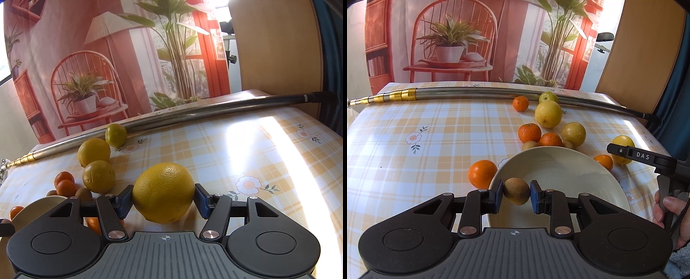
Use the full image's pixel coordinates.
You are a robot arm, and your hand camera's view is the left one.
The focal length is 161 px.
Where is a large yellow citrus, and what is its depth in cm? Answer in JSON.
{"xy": [164, 192], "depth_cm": 11.1}
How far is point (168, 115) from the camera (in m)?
0.332
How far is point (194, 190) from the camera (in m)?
0.125
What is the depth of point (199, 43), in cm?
55.9
